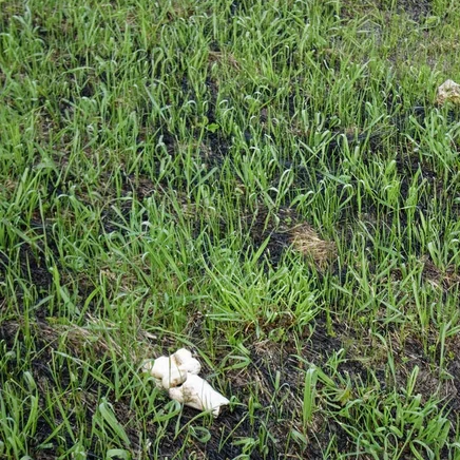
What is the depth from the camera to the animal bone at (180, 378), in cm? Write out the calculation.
Opposite edges: (161, 356), (216, 416)
Actual span across the line of sight ≈ 26.1 cm
Span in the image = sqrt((216 - 161)^2 + (416 - 356)^2) = 81 px
Focal length ≈ 850 px
Depth = focal length * actual span / span in the image = 850 * 26.1 / 81 = 273.9 cm
